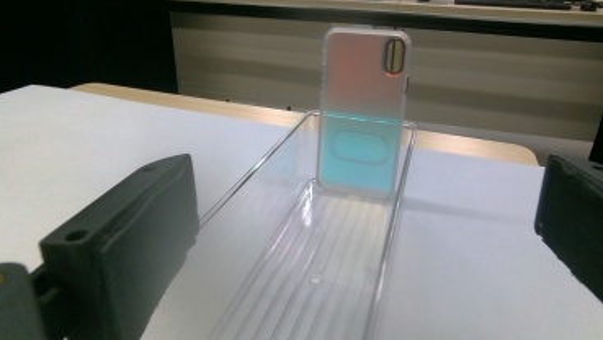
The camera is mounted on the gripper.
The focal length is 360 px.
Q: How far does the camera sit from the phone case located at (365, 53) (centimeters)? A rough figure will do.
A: Approx. 30 cm.
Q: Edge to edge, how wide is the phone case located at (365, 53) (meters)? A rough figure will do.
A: Approx. 0.07 m.
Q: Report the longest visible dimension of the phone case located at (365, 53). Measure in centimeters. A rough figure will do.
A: Approx. 15 cm.
